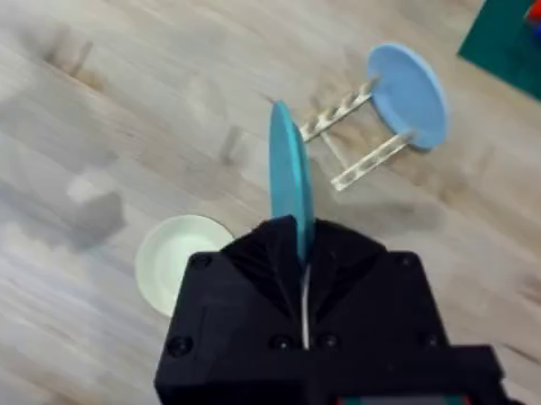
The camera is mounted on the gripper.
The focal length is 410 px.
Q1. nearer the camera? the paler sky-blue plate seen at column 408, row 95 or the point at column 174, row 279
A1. paler sky-blue plate seen at column 408, row 95

